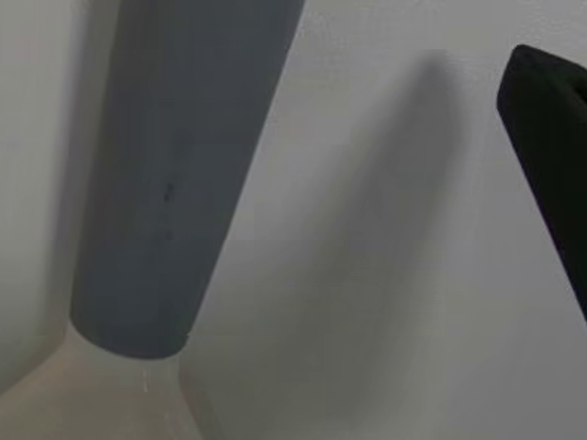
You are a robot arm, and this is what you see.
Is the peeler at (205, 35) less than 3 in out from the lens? No.
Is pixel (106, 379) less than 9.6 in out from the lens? Yes.
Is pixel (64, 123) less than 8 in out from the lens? Yes.
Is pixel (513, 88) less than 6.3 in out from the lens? Yes.
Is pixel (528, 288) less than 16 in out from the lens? Yes.
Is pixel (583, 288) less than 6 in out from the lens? Yes.
